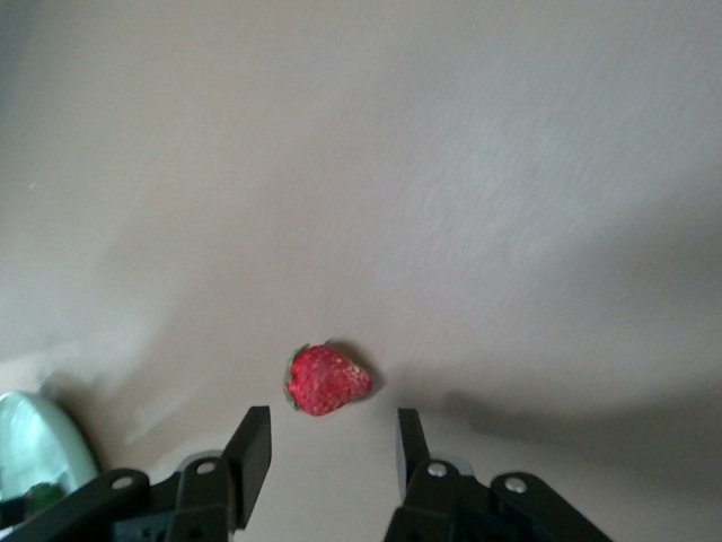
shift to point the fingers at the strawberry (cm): left 1 and up 1
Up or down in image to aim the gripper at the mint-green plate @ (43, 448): down
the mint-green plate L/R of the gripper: left
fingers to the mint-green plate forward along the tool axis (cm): 21
